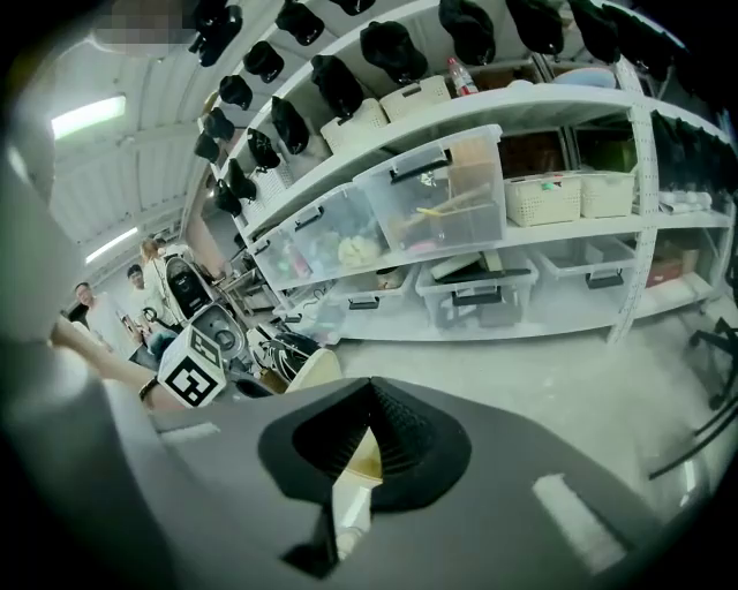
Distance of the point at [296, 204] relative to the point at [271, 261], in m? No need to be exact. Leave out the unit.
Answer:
0.36
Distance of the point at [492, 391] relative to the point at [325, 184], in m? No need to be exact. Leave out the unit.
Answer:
1.14
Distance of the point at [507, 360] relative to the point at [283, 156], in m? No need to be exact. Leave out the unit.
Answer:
1.39
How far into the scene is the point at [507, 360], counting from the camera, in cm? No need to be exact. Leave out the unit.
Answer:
66
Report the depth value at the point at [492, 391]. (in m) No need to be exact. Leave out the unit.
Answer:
0.60
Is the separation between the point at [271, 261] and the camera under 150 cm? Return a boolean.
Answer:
True
